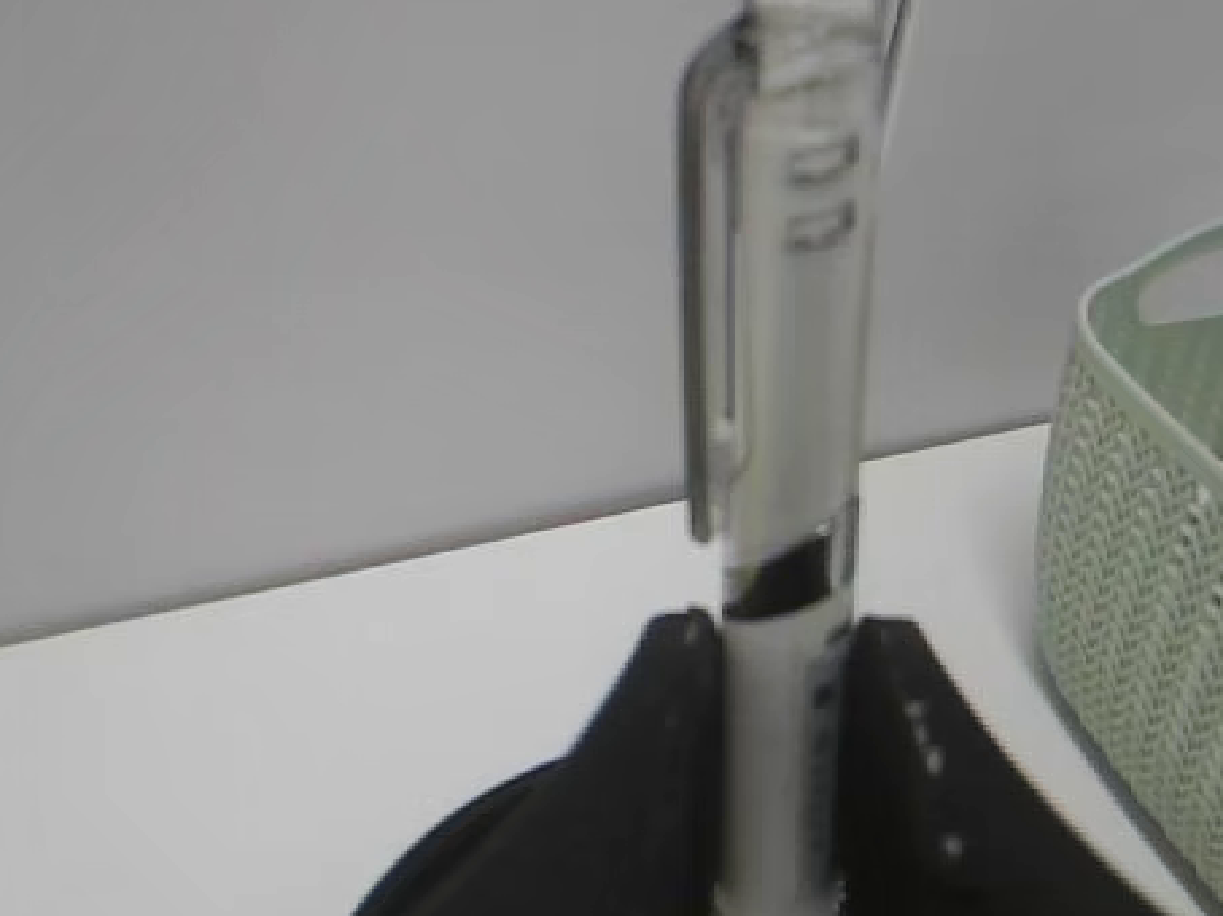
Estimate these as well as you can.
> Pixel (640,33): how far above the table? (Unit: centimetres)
about 12.3 cm
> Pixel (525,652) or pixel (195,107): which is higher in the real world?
pixel (195,107)
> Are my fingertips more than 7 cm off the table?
yep
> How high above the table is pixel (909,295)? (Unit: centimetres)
about 5.0 cm
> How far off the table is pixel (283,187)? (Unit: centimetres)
about 9.2 cm
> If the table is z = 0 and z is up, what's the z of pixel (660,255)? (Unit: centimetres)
about 6.9 cm
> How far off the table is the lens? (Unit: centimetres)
about 21.3 cm
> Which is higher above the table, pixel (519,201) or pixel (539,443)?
pixel (519,201)
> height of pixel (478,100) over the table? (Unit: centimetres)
about 10.9 cm
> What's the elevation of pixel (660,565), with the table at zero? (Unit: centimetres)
about 0.0 cm
